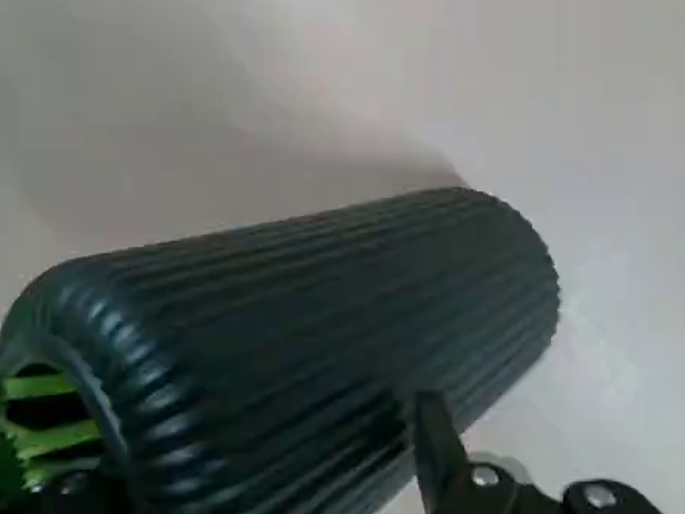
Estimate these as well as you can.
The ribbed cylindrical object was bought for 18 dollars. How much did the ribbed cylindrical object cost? 18 dollars
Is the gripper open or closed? The gripper is open, with its fingers spread apart.
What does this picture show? A dark, ribbed, cylindrical object like a vase lies on its side on a plain pale surface, with parts of a black and green gripper at the bottom edge.
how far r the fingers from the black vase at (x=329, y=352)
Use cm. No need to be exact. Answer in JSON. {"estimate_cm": 3}
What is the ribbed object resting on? The ribbed object is on a plain pale surface.
